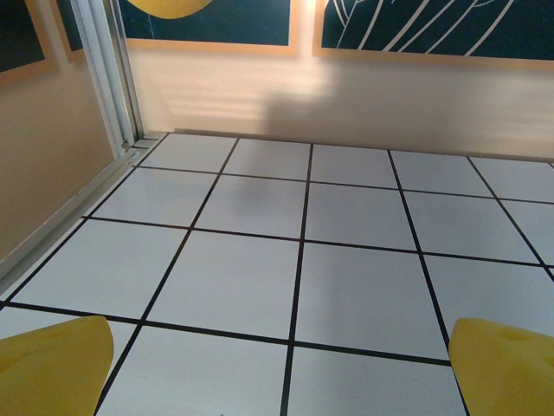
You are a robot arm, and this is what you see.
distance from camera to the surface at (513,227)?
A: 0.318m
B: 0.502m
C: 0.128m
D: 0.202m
A
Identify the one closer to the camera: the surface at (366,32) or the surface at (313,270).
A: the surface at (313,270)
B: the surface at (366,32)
A
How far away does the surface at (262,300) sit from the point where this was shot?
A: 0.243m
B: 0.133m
A
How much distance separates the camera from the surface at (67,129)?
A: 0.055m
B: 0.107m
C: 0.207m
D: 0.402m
D
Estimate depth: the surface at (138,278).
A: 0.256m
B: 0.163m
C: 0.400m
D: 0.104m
A
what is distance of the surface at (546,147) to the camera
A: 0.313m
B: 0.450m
B
